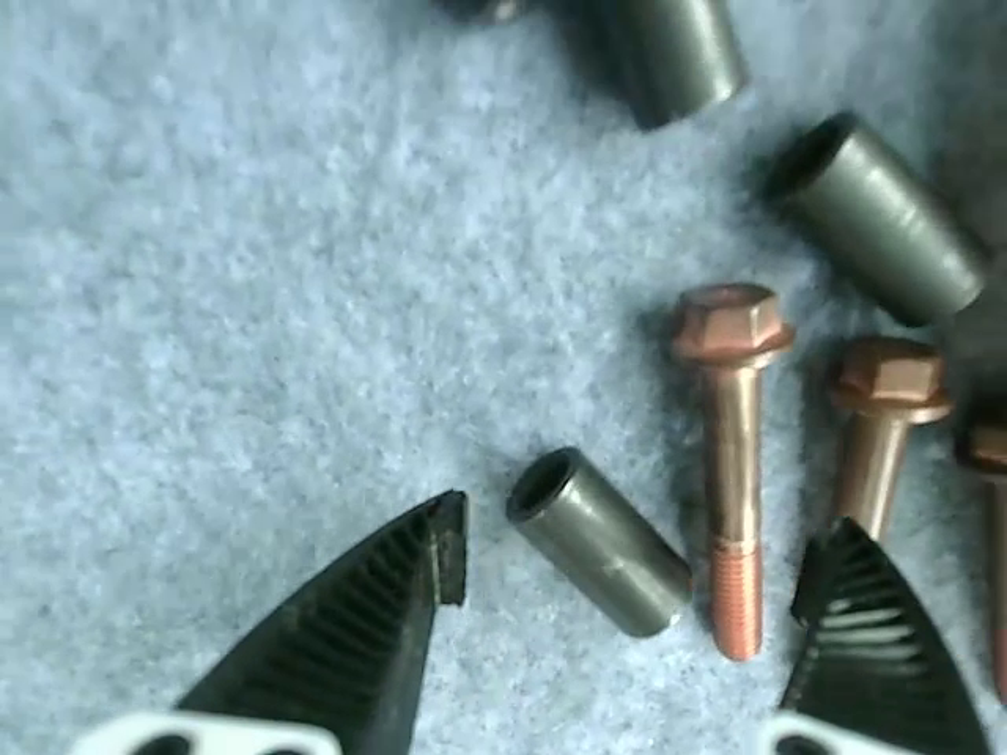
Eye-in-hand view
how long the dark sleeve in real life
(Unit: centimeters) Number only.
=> 3.7
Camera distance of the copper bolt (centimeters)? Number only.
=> 12.4
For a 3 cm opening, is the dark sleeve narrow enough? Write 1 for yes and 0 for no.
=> 1
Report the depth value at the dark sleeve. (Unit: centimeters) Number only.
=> 12.1
